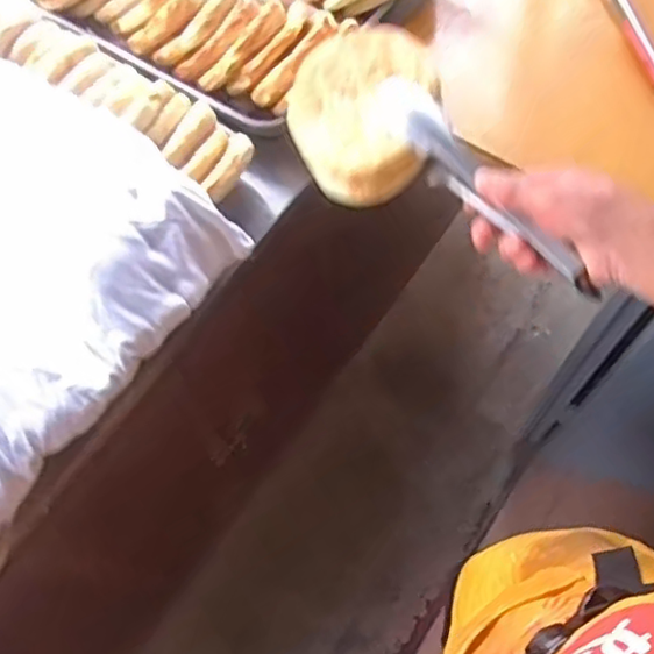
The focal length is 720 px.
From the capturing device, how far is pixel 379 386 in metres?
1.65

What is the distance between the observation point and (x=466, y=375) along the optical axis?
5.515ft

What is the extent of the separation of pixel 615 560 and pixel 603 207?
26.5 cm

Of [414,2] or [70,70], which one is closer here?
[70,70]

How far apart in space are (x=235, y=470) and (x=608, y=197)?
1.07m

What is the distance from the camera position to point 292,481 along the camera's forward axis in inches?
58.79

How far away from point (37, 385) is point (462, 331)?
121.6 cm

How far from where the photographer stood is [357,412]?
1611 millimetres

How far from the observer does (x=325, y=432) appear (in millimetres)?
1571

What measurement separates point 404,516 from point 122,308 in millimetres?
1005

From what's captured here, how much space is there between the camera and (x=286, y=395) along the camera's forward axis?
1.56 metres

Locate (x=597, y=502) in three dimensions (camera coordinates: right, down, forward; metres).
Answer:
(0.553, 0.357, 1.414)

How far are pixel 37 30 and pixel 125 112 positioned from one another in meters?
0.17

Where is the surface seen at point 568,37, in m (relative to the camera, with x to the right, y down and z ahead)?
(0.287, -0.339, 0.880)

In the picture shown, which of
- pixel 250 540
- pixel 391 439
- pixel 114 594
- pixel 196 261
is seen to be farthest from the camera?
pixel 391 439

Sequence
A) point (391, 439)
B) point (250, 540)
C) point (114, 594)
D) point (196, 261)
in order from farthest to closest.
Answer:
point (391, 439), point (250, 540), point (114, 594), point (196, 261)

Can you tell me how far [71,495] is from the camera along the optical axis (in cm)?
125.9

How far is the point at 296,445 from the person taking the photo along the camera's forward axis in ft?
5.01

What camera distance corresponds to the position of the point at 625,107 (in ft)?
2.78

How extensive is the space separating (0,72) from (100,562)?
81.6 centimetres

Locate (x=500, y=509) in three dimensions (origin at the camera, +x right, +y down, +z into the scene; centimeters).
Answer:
(37.8, 39.5, 151.7)

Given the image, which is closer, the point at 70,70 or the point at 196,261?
the point at 196,261
